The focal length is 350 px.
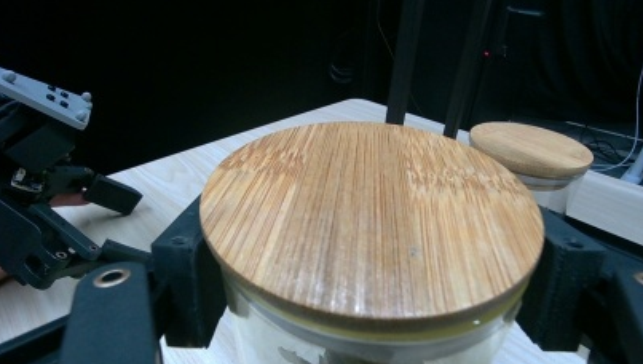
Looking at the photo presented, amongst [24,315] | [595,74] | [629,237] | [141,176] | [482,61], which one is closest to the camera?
[24,315]

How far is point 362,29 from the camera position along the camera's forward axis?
1.46 m

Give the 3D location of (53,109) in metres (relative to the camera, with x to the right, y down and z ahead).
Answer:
(-0.147, -0.040, 0.190)

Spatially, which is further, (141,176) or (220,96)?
(220,96)

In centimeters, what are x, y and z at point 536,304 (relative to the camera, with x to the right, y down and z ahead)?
(4.5, 2.6, 7.2)

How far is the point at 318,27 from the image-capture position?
1405mm

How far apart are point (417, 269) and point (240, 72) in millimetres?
1237

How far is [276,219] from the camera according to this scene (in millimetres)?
64

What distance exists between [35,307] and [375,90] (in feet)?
5.20

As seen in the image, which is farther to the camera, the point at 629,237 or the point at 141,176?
the point at 141,176

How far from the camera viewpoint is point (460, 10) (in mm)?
1420

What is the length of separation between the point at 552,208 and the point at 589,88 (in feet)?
6.61

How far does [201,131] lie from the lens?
1164 mm

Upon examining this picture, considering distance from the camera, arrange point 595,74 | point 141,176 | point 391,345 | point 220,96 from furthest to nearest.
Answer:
point 595,74 > point 220,96 > point 141,176 > point 391,345

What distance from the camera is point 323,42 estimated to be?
1.46 m

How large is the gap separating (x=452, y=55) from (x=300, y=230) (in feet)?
5.45

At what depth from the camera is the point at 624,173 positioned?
1.60 m

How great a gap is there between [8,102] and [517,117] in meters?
2.31

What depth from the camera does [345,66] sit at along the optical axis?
1607 millimetres

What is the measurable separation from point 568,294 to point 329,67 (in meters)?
1.59

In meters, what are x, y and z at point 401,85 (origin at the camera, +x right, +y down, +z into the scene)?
(0.053, -0.064, 0.230)

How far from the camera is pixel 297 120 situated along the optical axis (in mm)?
513

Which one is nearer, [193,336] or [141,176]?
[193,336]
